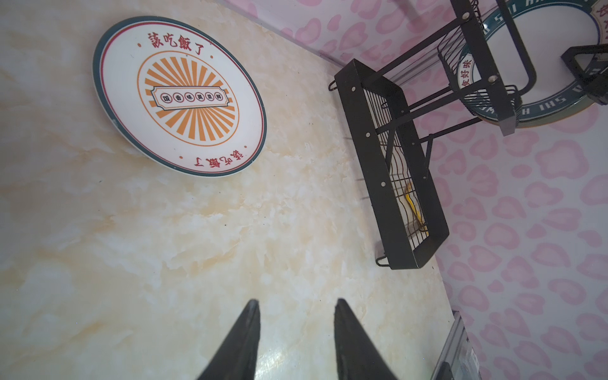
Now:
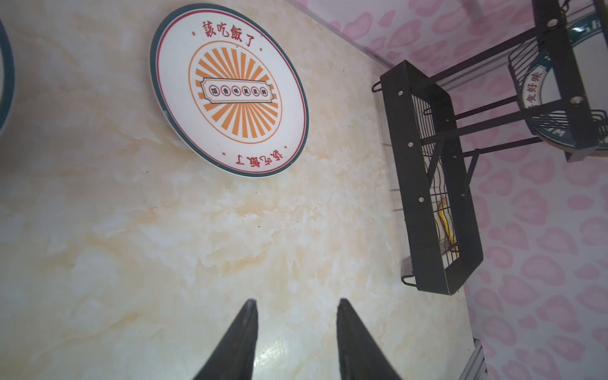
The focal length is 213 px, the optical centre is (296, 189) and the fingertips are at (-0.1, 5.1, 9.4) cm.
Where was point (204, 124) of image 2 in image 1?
[158, 130]
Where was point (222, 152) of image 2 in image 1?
[179, 155]
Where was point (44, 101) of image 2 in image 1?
out of view
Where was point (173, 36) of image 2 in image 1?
[117, 48]
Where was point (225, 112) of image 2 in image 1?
[180, 118]
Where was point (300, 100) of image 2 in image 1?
[256, 101]
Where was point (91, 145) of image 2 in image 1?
[35, 159]
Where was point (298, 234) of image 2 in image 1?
[267, 229]
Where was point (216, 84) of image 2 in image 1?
[167, 92]
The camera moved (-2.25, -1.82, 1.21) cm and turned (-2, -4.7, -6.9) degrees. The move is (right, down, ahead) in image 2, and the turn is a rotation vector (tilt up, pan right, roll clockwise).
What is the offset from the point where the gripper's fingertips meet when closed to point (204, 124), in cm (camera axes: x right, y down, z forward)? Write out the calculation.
Same point in image 1: (158, 130)
Lens distortion: small
Corrected for the turn = (158, 130) rotated by (2, 4.7, 6.9) degrees = (188, 110)
Disparity in x = 188 - 204 = -16 px
Pixels from centre = 188 - 296 = -108 px
Depth = (focal length * move right - pixels from centre * move ahead) / disparity = (213 * (-2.25) - (-108) * 1.21) / (-16) = (-479.25 - (-130.68)) / (-16) = -348.57 / (-16) = 21.8 cm
Right of the camera ~ -9.4 cm
Down from the camera ~ -6.2 cm
From the fingertips = (right, down, depth) - fingertips = (-9.4, -6.2, 21.8) - (-0.1, 5.1, 9.4) = (-9.3, -11.3, 12.4) cm
Would the fingertips close on that exact spot? no
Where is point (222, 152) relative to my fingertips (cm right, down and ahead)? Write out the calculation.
Same point in image 1: (179, 155)
Lens distortion: small
Corrected for the turn = (179, 155) rotated by (2, 4.7, 6.9) degrees = (205, 136)
Disparity in x = 205 - 222 = -17 px
Pixels from centre = 205 - 296 = -91 px
Depth = (focal length * move right - pixels from centre * move ahead) / disparity = (213 * (-2.25) - (-91) * 1.21) / (-17) = (-479.25 - (-110.11)) / (-17) = -369.14 / (-17) = 21.7 cm
Right of the camera ~ -7.5 cm
Down from the camera ~ -3.6 cm
From the fingertips = (right, down, depth) - fingertips = (-7.5, -3.6, 21.7) - (-0.1, 5.1, 9.4) = (-7.4, -8.7, 12.3) cm
Would the fingertips close on that exact spot? no
